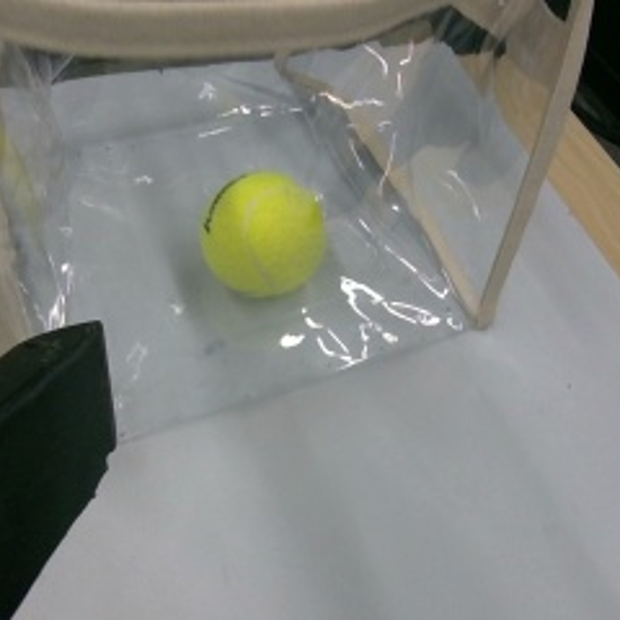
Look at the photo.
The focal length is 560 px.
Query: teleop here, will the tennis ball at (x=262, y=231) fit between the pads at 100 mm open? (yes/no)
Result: Yes.
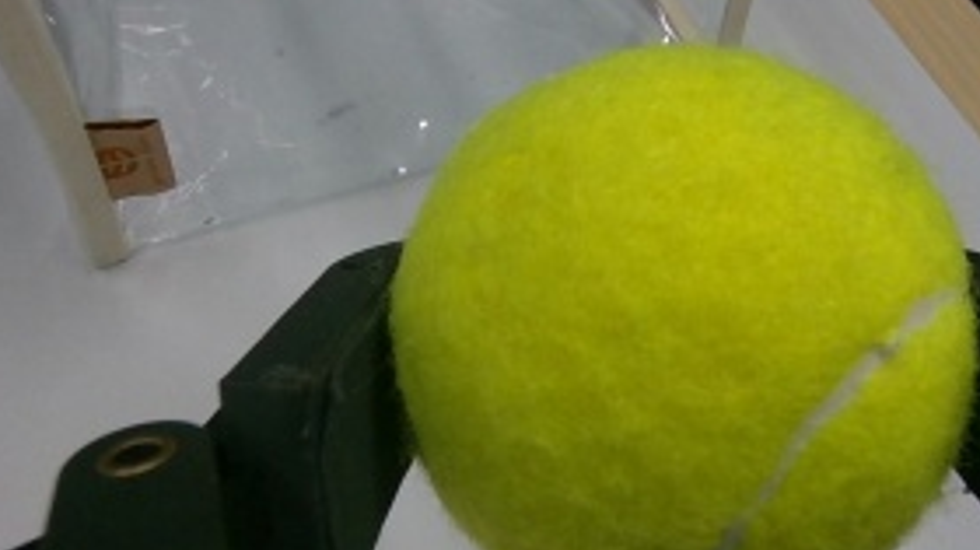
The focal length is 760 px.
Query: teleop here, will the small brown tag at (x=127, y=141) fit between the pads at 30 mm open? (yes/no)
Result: Yes.
